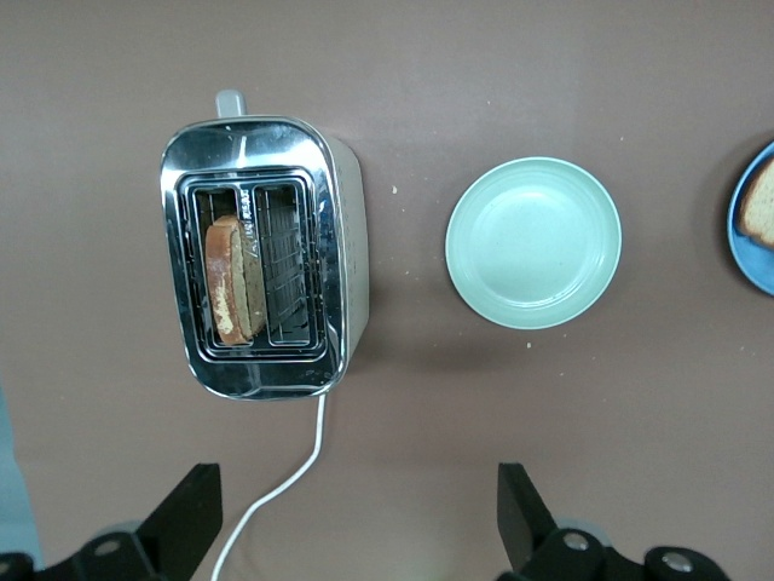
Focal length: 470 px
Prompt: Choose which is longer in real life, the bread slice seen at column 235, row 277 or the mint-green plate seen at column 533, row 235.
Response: mint-green plate

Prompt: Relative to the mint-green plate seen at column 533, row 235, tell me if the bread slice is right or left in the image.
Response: left

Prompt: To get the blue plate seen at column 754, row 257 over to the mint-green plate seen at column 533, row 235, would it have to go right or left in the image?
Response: left

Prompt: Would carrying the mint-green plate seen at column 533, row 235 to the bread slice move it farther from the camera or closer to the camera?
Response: closer

